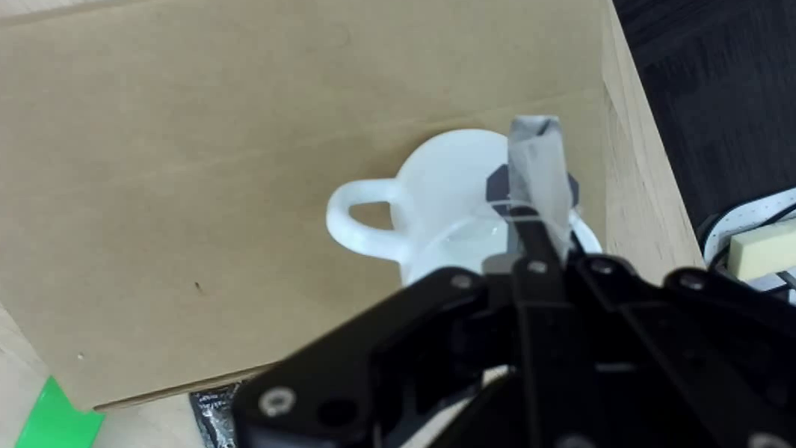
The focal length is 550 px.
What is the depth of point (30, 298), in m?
0.278
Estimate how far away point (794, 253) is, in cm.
154.4
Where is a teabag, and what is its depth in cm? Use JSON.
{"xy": [538, 161], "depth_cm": 16.0}
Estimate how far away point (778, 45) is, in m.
1.345
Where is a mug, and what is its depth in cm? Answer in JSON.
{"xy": [451, 161], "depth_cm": 23.6}
